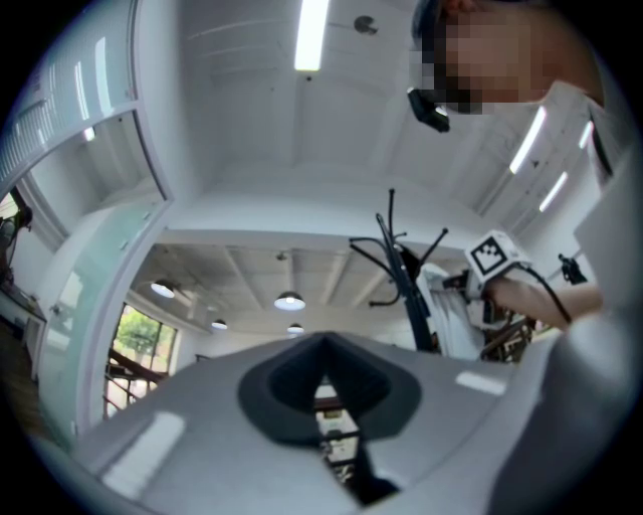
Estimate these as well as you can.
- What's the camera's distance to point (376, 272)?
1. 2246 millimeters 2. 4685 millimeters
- 2
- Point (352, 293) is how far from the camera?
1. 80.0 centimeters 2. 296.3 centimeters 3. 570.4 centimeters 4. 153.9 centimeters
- 3
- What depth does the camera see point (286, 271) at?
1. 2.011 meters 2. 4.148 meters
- 2
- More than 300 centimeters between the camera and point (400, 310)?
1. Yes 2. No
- 1
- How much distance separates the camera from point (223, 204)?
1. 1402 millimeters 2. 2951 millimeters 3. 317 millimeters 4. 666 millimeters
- 1
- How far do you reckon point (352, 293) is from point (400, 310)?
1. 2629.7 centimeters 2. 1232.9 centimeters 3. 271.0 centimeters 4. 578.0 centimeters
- 3
